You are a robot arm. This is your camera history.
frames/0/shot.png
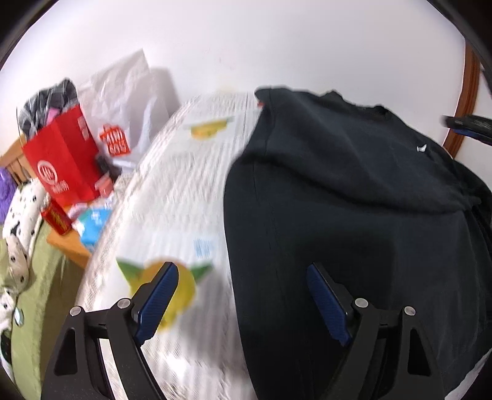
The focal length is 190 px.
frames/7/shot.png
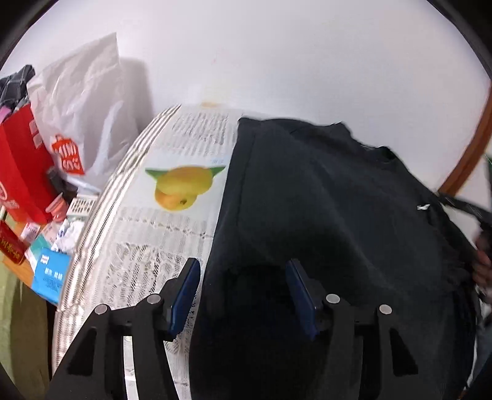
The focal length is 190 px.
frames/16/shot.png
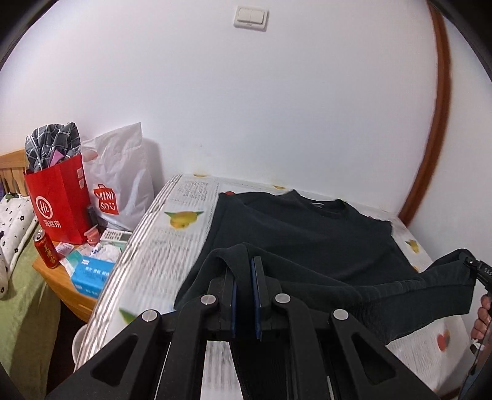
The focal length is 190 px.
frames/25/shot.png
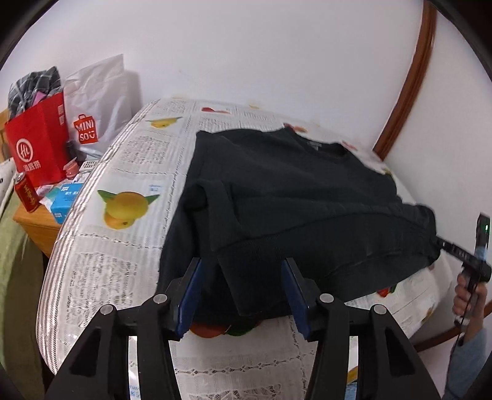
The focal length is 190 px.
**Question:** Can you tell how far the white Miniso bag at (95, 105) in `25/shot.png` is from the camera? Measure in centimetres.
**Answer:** 34.1 cm

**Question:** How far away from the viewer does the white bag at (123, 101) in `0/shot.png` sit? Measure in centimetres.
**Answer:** 31.7 cm

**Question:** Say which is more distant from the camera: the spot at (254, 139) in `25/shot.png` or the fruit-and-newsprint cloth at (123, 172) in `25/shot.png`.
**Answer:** the spot at (254, 139) in `25/shot.png`

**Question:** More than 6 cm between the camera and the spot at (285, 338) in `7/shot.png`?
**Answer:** yes

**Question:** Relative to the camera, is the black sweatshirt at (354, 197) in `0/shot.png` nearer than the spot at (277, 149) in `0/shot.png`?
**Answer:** yes

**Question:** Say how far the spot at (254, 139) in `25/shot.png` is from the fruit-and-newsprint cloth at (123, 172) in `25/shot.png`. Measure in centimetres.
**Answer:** 24.4 cm

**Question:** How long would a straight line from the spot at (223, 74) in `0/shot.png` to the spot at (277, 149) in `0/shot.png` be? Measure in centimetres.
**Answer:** 33.5 cm

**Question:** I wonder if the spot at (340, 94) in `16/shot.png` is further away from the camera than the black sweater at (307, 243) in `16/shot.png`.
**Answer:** yes

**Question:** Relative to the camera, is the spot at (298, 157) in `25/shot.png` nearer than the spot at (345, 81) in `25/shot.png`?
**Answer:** yes

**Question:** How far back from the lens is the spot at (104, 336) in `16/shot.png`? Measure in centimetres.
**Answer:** 15.5 cm

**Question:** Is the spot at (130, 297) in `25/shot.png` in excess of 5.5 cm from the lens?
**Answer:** yes

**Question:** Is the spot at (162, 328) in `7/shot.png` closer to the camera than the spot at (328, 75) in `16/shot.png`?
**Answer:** yes

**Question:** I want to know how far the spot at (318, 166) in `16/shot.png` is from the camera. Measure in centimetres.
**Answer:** 55.8 cm

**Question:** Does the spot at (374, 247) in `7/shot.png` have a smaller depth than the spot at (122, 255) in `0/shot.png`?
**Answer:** no

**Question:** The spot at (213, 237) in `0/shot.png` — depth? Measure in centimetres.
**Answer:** 15.6 cm

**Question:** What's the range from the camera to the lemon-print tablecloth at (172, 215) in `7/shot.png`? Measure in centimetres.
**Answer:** 15.6 cm

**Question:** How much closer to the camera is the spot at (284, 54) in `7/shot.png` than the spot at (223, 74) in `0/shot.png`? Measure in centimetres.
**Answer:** 13.8 cm

